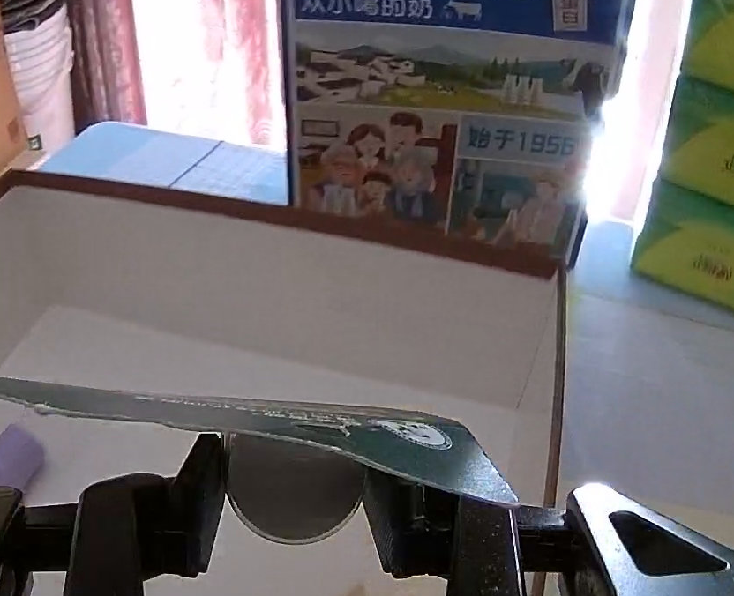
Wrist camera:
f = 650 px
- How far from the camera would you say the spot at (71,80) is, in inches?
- Its depth is about 59.5 in.
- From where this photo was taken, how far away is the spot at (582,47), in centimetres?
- I'd say 38.4 cm.
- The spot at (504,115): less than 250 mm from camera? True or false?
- false
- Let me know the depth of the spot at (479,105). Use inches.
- It's 16.4 in away.
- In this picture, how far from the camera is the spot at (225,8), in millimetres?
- It's roughly 1383 mm from the lens.
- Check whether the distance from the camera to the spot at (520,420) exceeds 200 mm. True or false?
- true
